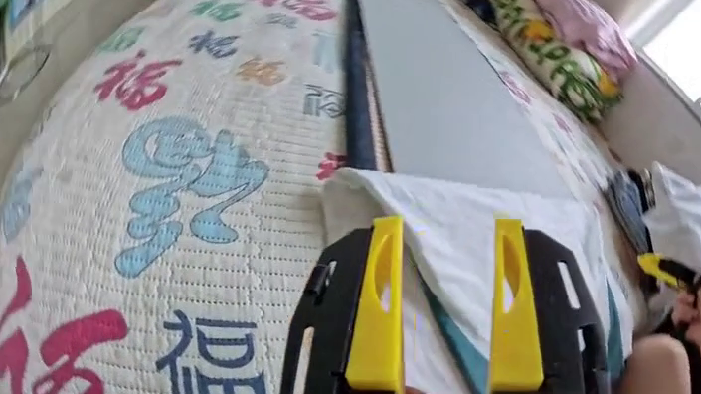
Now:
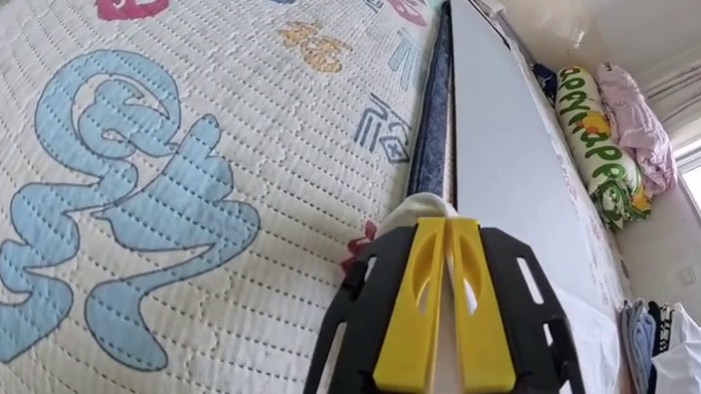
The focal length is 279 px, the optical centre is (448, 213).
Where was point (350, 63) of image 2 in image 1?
[287, 71]
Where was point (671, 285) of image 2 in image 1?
[662, 155]
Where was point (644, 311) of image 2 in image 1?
[626, 180]
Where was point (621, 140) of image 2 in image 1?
[566, 37]
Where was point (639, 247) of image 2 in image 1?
[623, 130]
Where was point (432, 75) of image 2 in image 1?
[349, 52]
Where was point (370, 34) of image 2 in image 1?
[293, 46]
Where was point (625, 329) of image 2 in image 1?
[613, 201]
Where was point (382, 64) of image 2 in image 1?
[308, 63]
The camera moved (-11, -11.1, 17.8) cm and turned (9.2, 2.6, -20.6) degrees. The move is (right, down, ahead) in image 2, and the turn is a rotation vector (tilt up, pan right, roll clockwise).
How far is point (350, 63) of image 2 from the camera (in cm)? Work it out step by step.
In image 1: (287, 71)
Lens distortion: too large to triangulate
Depth ~ 33.7 cm
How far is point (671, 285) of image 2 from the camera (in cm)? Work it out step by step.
In image 1: (662, 155)
Lens distortion: too large to triangulate
Depth ~ 175.1 cm
